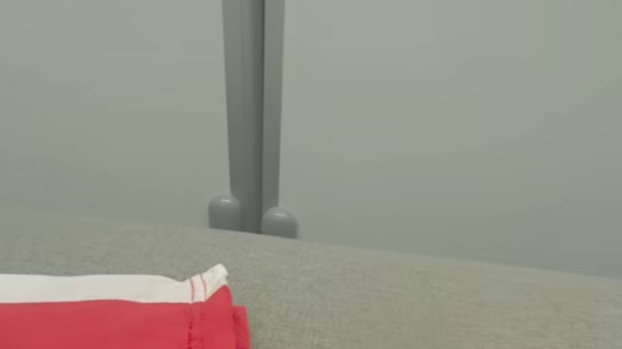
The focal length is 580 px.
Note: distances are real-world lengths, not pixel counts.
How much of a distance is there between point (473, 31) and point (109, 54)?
13.96 inches

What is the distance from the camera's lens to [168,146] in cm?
66.3

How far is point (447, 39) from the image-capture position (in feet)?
1.838

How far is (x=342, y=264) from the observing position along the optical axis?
0.321 meters

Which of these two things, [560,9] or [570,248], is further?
[570,248]

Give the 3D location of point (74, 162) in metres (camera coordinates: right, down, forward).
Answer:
(-0.281, -0.015, 0.691)

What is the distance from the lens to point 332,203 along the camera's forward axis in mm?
641

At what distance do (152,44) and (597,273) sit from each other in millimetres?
509

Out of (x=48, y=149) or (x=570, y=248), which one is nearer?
(x=570, y=248)

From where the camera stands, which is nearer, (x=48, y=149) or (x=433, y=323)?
(x=433, y=323)

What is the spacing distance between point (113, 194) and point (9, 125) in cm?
14.1

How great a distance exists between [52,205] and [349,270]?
20.96 inches

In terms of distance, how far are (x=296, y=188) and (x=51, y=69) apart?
11.62 inches

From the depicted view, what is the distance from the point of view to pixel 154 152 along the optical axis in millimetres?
668

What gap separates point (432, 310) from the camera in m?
0.277

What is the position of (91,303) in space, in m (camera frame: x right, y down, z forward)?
(-0.087, 0.050, 0.220)

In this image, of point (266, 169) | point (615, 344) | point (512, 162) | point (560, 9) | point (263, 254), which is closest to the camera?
point (615, 344)

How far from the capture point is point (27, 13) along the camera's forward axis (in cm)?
62.8

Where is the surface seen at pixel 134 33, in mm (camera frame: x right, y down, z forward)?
(-179, -139, 620)

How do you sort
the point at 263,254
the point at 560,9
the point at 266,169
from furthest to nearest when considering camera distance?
the point at 266,169, the point at 560,9, the point at 263,254

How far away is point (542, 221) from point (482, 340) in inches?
15.03

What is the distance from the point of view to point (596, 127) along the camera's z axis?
0.565m

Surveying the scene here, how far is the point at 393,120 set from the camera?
595 mm
